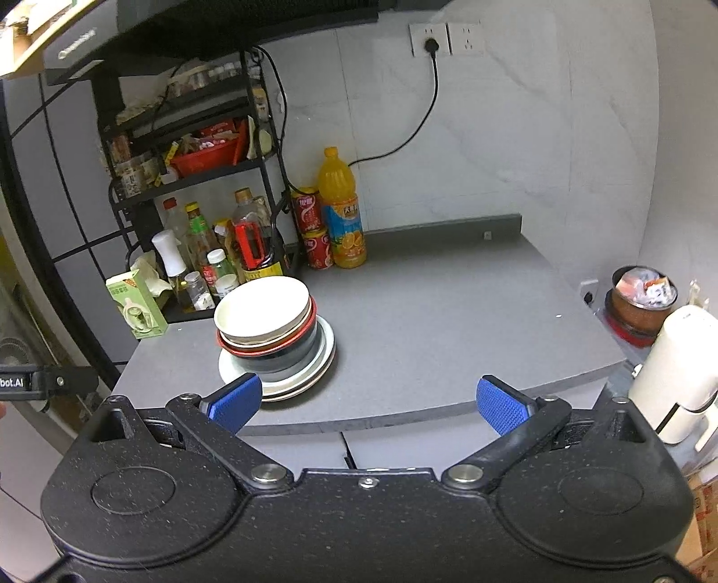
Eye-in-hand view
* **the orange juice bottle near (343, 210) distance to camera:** 70.6 centimetres
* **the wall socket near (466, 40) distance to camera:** 56.0 centimetres
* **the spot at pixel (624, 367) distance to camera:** 67.9 centimetres
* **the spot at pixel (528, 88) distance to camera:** 62.6 centimetres
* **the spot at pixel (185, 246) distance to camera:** 67.9 centimetres
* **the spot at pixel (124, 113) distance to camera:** 50.8 centimetres
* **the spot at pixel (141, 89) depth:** 54.7 centimetres
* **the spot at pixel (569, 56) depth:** 56.3 centimetres
